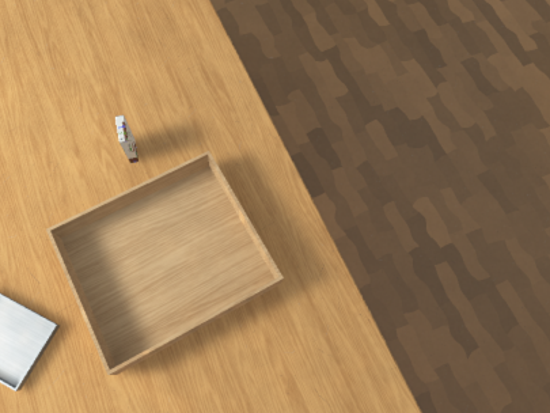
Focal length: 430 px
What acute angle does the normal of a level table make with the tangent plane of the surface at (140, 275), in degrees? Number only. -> 90
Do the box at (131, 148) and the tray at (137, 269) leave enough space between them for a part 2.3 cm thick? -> yep
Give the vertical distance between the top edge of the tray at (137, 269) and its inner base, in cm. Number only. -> 2.8
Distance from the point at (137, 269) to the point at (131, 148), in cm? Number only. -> 13.3
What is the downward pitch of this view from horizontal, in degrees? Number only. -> 69
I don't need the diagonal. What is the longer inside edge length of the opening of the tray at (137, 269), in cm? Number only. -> 18.3
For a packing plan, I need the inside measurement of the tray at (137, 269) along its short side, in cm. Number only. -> 15.6
